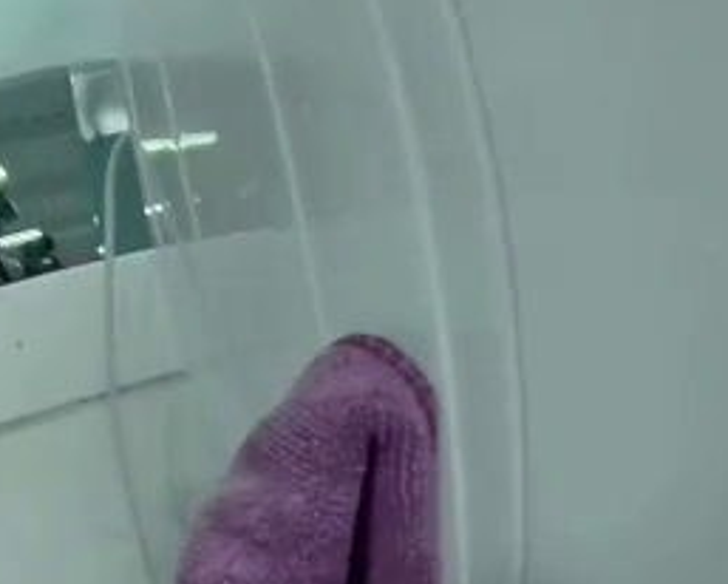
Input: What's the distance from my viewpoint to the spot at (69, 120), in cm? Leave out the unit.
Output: 66.8
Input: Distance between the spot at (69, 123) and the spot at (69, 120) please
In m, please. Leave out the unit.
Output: 0.006
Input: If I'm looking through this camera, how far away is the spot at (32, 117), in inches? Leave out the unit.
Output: 24.4
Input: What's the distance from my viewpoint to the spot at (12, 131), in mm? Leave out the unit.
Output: 605
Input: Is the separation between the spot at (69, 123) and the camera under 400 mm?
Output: No.
